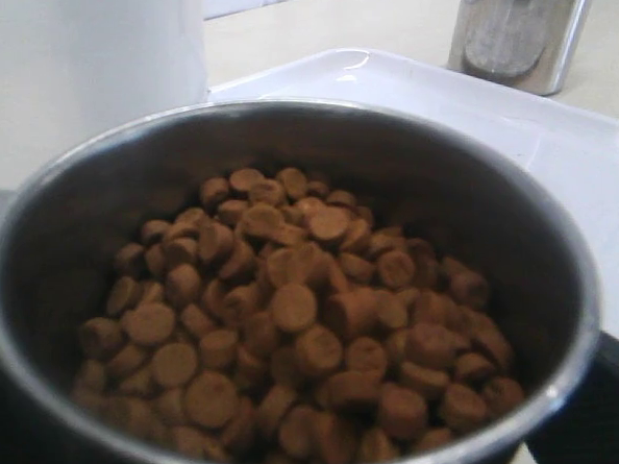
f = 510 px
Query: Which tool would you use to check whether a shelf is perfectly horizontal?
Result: A spirit level.
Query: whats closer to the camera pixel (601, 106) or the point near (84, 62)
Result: the point near (84, 62)
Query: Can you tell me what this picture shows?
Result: A round metal bowl holding many small brown pellets sits in the foreground, with a white tray, a shiny metal object and a large white object behind it.
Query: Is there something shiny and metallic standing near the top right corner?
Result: Yes, there is.
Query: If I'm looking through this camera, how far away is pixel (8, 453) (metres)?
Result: approx. 0.063 m
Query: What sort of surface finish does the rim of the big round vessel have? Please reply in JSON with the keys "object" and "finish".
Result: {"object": "vessel rim", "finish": "smooth and shiny"}
